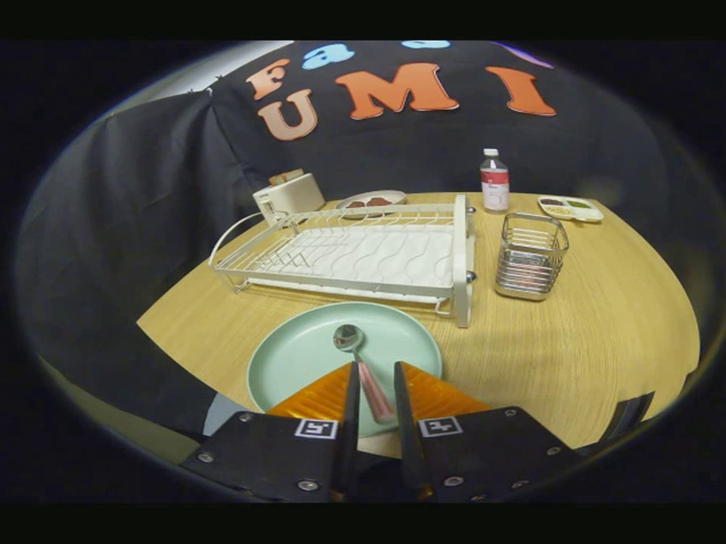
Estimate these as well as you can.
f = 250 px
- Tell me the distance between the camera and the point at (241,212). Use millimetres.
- Around 1076 millimeters
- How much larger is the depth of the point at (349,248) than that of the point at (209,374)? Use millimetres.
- Around 211 millimeters
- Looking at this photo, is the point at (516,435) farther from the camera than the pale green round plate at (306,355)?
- No
